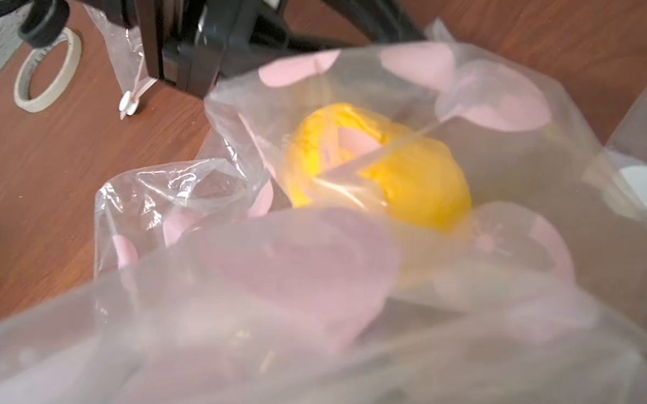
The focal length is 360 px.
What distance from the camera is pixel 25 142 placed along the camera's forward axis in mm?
294

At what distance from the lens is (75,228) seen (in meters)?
0.236

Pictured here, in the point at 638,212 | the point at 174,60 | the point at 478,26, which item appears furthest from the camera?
the point at 478,26

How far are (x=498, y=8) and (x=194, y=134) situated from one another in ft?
0.577

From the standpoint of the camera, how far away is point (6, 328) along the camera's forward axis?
8.39 inches

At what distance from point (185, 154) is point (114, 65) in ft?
0.415

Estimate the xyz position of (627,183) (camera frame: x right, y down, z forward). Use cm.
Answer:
(10.3, -0.7, 14.8)

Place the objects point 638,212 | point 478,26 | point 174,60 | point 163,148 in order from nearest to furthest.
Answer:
point 174,60 → point 638,212 → point 478,26 → point 163,148

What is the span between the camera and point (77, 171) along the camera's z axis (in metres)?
0.254

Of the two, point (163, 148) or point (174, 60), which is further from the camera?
point (163, 148)

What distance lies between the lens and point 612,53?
165 mm

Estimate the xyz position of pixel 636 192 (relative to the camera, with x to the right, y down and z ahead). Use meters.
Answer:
(0.104, -0.004, 0.146)

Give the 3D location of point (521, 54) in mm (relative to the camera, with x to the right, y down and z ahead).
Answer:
(85, -61, 176)

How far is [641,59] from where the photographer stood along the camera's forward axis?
0.530 ft

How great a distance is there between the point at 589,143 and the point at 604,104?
0.016 m

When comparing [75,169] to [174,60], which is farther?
[75,169]

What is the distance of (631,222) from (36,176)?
1.213ft

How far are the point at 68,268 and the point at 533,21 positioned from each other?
0.298 metres

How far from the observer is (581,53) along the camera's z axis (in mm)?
169

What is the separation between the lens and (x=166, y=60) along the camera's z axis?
0.389 ft

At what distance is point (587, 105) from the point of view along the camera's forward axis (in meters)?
0.162

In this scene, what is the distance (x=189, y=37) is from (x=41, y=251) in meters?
0.227

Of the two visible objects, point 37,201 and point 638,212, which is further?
point 37,201
